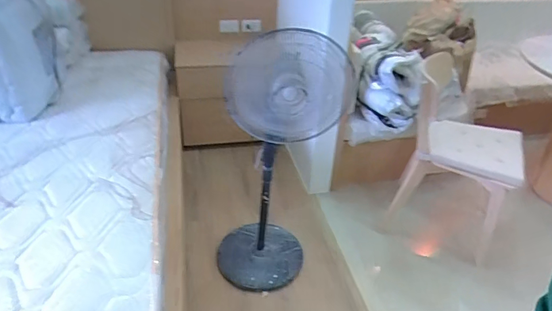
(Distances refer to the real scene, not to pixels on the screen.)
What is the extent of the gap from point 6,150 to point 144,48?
91.1 cm

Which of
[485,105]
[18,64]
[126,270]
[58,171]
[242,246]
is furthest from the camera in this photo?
[485,105]

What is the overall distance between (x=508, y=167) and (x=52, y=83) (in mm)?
1877

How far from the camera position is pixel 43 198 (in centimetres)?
120.5

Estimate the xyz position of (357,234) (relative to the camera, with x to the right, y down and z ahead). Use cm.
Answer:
(39.6, 38.5, 193.8)

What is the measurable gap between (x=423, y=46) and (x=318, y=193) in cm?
89.8

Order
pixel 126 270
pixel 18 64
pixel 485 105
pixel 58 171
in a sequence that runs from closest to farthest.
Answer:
pixel 126 270, pixel 58 171, pixel 18 64, pixel 485 105

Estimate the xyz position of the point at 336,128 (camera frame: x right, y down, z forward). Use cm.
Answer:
(21.4, -9.6, 140.2)

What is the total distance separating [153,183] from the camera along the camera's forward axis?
130.7cm

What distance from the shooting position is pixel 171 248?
4.637 feet

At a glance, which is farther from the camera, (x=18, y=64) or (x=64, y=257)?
(x=18, y=64)

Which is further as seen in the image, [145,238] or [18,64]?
[18,64]

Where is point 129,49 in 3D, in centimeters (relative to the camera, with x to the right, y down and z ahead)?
(-74.8, -53.9, 203.3)

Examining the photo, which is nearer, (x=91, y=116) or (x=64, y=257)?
(x=64, y=257)

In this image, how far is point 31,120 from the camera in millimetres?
1524

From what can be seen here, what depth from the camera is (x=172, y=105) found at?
2.080m

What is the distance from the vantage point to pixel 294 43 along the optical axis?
113.1 centimetres

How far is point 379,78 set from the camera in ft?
5.761

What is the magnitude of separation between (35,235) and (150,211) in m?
0.308

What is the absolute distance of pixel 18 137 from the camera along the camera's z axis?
1449 millimetres

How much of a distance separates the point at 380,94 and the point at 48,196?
1.353m

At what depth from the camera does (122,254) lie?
3.470 feet

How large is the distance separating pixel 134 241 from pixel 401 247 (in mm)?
1335
